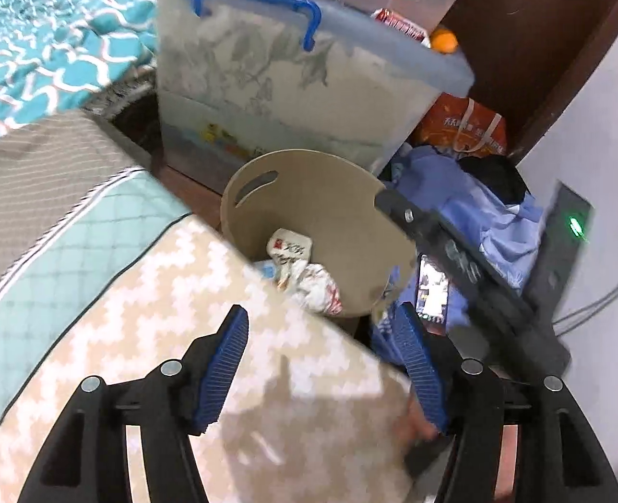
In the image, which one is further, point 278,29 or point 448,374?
point 278,29

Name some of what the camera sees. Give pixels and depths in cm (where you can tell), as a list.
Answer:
- patterned mattress [138,325]: 18.0 cm
- orange bag [465,128]: 84.6 cm
- teal blanket [32,50]
- beige bin [312,186]: 38.5 cm
- clear storage box [283,75]
- white snack wrapper [288,248]: 42.8 cm

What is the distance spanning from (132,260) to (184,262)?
45mm

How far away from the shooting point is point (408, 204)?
0.178 m

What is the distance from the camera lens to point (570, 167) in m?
0.580

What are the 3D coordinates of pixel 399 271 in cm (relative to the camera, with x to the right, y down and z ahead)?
(10.1, 2.3, 31.9)

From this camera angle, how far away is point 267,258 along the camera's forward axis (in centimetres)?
41.4

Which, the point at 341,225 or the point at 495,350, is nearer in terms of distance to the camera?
the point at 495,350

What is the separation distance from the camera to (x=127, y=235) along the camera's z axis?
0.212m

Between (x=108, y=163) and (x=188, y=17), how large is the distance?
0.216m

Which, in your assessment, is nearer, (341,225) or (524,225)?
(341,225)

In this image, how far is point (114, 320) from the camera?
17.5 centimetres

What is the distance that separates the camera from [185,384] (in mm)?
73

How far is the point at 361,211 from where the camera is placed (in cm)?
38.5

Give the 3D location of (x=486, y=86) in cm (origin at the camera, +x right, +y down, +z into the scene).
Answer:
(61.7, -57.3, 77.7)

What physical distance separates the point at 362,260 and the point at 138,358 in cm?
30.2

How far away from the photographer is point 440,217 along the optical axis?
14.9 cm

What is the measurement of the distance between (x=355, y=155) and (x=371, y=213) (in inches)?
3.08
